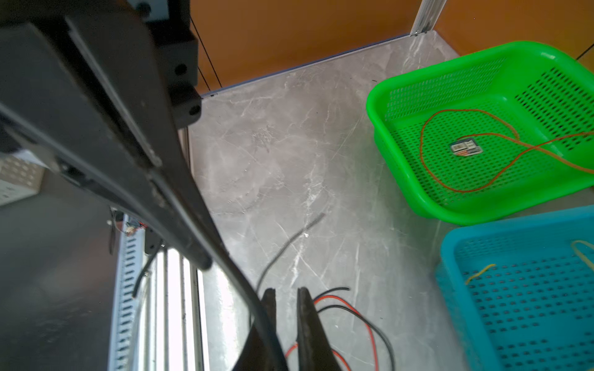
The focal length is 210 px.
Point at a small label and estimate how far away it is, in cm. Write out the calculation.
Location: (465, 147)
Edges: (451, 150), (477, 144)
Size in pixels = √((477 − 451)² + (150 − 144)²) = 27 px
Physical size ≈ 5.4 cm
Depth = focal length × physical size / size in pixels = 210 × 5.4 / 27 = 42.0 cm
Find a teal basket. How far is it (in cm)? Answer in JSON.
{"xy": [522, 311], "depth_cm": 30.5}
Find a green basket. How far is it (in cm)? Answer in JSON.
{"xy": [520, 80], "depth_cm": 42.8}
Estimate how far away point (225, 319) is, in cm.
34.1
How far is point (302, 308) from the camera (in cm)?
8.4
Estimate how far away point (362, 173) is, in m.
0.425
